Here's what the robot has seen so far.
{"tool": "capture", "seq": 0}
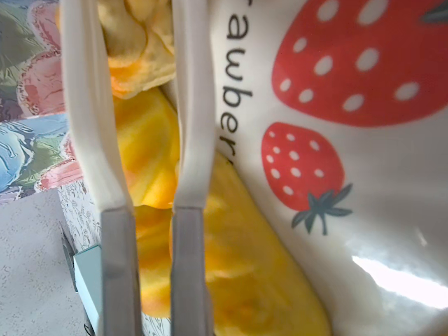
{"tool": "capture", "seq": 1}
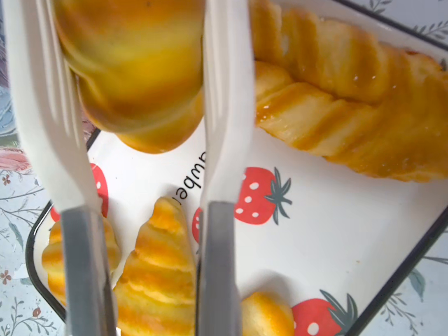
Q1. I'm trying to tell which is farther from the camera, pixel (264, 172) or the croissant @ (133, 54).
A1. Pixel (264, 172)

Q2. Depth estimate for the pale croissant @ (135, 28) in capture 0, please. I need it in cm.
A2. 9.9 cm

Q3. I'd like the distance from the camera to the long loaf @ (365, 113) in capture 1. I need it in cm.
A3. 22.1 cm

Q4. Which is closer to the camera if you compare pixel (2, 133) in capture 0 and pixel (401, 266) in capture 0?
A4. Pixel (401, 266) in capture 0

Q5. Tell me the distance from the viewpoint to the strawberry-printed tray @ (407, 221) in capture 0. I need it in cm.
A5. 9.8 cm

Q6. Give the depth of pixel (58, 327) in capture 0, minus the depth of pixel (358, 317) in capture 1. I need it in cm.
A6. 39.5 cm

